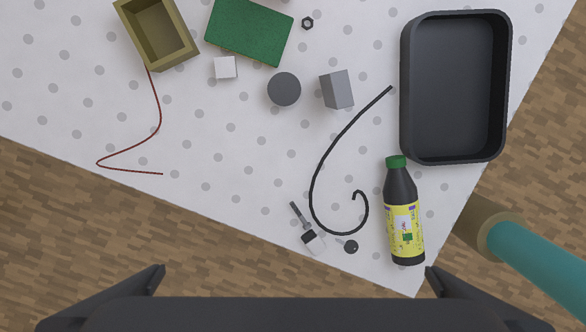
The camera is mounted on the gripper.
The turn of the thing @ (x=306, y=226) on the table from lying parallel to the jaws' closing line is 57 deg.
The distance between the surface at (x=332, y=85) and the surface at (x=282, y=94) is 8.5 cm.
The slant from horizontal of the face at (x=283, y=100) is 0 deg.
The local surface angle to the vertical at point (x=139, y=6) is 0 deg.
